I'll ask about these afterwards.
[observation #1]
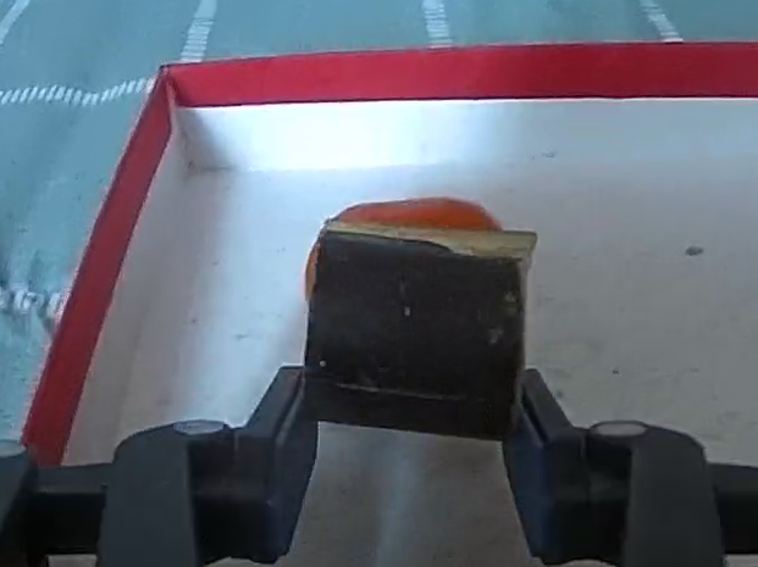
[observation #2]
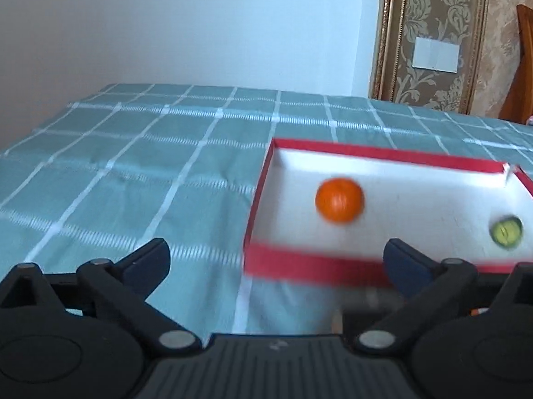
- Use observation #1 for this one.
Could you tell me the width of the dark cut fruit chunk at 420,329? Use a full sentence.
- Side to side, the width of the dark cut fruit chunk at 420,329 is about 32 mm.
